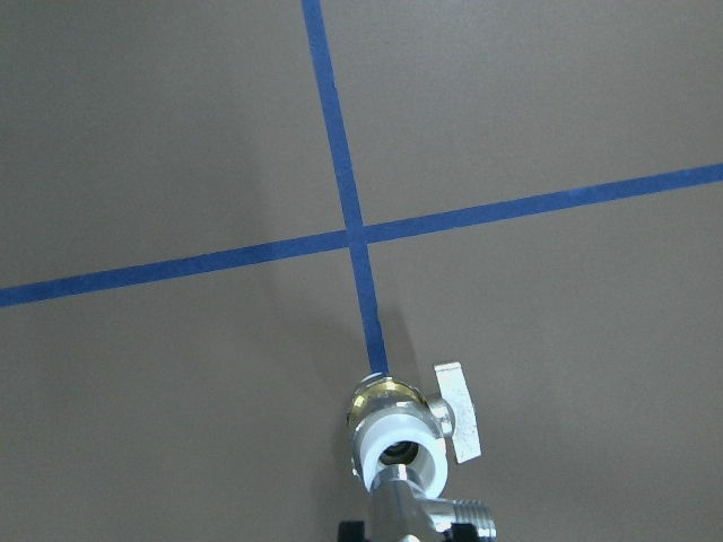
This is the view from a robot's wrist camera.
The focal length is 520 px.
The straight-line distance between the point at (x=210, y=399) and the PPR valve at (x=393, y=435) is 0.126 meters.
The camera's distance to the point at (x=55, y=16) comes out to 0.279 meters.
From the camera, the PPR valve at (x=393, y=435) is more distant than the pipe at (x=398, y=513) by 0.050 meters.
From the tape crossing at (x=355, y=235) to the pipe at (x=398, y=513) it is 0.161 meters.
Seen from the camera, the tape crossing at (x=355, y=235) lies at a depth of 0.290 meters.
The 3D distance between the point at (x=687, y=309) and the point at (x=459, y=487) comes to 0.166 meters.
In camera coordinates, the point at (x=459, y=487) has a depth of 0.299 meters.
